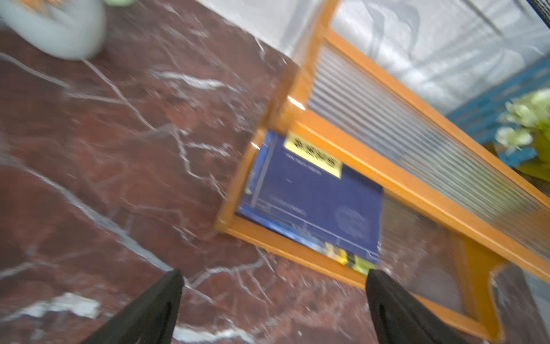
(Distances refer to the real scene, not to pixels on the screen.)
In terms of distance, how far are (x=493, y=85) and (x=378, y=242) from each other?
50.6 cm

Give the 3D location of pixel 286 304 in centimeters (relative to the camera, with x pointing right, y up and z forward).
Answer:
(1.5, -14.8, 22.9)

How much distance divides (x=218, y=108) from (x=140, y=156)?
0.13 metres

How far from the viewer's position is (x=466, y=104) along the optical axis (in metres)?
0.49

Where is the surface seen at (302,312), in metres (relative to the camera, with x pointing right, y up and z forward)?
(0.035, -0.161, 0.233)

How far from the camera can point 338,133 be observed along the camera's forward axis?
13.8 cm

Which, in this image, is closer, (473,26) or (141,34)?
(141,34)

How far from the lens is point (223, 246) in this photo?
0.738 ft

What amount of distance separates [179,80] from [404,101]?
302 mm

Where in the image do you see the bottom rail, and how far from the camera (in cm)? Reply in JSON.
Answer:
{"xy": [297, 247], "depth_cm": 23.9}

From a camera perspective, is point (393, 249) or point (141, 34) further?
point (393, 249)

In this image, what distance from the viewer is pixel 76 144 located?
0.20m

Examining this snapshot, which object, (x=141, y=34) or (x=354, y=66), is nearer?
(x=354, y=66)

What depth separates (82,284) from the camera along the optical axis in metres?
0.17

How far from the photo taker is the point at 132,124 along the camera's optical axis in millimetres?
235

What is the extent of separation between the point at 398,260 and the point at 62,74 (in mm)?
533

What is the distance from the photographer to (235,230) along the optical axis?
0.698 ft

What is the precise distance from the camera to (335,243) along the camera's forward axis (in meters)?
0.24
